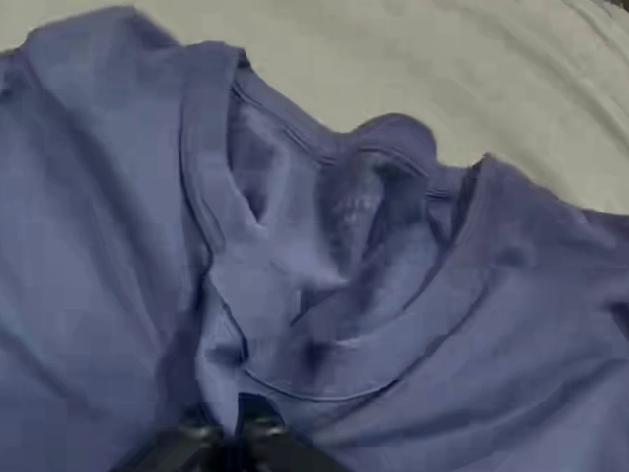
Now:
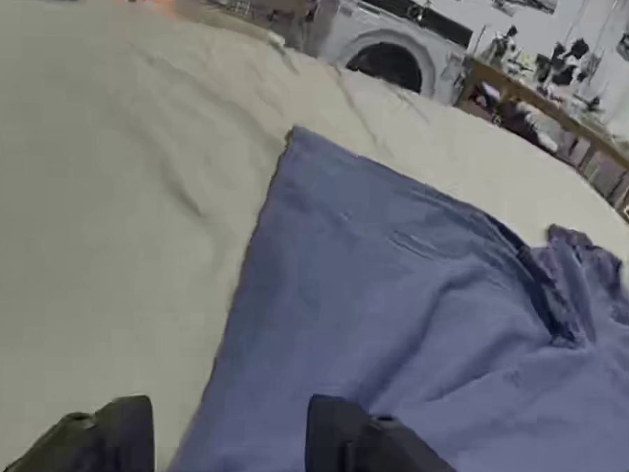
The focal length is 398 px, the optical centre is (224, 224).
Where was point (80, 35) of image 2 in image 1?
out of view
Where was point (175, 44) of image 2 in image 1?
out of view
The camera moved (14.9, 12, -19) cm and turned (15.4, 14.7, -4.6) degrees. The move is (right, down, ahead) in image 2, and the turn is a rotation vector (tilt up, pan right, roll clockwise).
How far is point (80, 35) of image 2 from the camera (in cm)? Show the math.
Match in image 1: out of view, so can't triangulate
Estimated depth: about 53.9 cm
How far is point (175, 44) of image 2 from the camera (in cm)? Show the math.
Match in image 1: out of view, so can't triangulate
Estimated depth: about 61.5 cm
